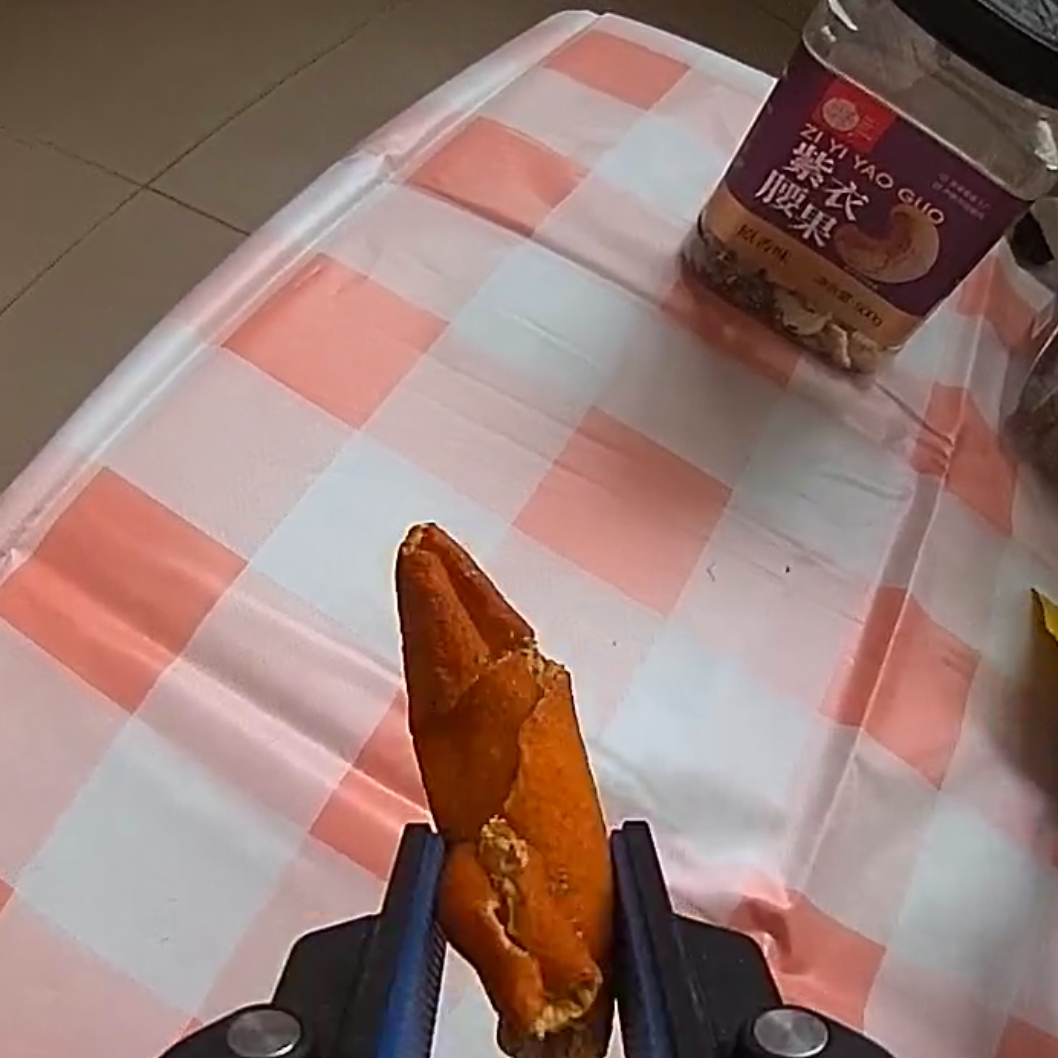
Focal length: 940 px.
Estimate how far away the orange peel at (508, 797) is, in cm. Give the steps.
True span ~ 2.0 cm
Edges: (429, 808), (596, 786)
Span in the image = sqrt((596 - 429)**2 + (808 - 786)**2) = 168 px
Distance from the camera = focal length * true span / span in the image = 940 * 2.0 / 168 = 11.2 cm
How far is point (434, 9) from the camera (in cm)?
83.8
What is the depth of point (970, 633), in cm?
31.2
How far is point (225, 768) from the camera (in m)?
0.237
